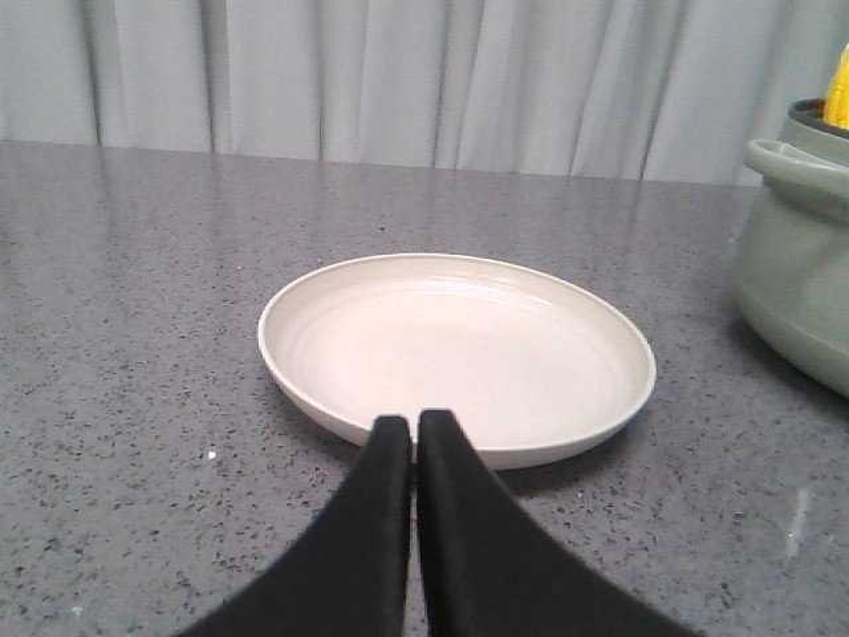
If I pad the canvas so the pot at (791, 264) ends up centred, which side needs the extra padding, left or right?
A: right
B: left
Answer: A
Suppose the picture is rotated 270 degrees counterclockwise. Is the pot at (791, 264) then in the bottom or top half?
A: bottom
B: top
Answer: A
